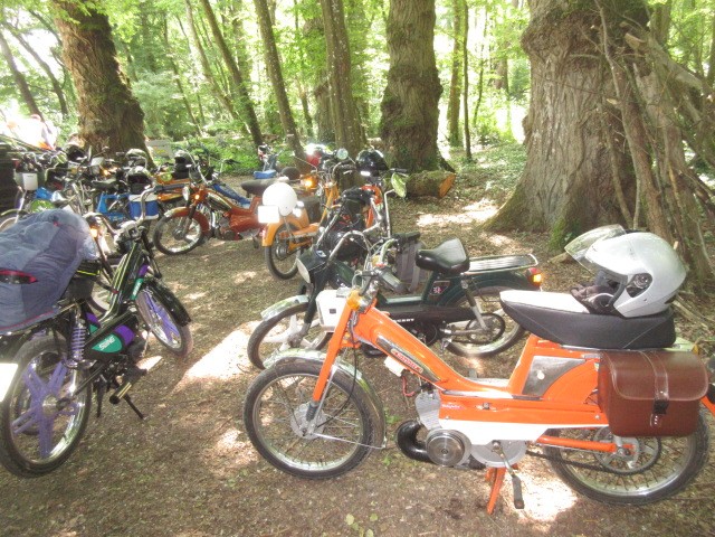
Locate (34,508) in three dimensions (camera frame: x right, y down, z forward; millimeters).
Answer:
(-2030, 1504, 2461)

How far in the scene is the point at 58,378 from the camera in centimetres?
269

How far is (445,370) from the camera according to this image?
88.0 inches

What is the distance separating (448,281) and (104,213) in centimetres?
591

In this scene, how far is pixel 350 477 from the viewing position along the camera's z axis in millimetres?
2580

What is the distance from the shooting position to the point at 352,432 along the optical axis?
2.71 meters

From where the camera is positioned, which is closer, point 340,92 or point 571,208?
point 571,208

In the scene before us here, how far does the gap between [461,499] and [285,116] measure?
9.27m

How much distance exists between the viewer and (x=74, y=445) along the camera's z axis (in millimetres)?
2803

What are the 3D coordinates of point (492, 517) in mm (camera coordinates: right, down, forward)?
(774, 1429, 2254)

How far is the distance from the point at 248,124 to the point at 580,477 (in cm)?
1337

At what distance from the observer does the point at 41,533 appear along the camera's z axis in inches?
90.9

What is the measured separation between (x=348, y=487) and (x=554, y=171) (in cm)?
447

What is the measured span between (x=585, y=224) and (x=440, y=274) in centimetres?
285

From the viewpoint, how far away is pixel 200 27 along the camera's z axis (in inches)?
981

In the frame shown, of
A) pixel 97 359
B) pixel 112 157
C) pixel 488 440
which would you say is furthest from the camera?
pixel 112 157

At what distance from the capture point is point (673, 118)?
3.28 m

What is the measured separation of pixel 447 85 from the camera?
57.6ft

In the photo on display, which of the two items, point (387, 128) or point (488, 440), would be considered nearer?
point (488, 440)

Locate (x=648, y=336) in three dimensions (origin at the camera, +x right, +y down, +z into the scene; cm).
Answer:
(135, 31, 182)

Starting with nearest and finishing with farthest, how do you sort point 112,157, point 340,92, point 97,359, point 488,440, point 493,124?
point 488,440
point 97,359
point 340,92
point 112,157
point 493,124

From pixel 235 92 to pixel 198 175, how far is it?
833cm
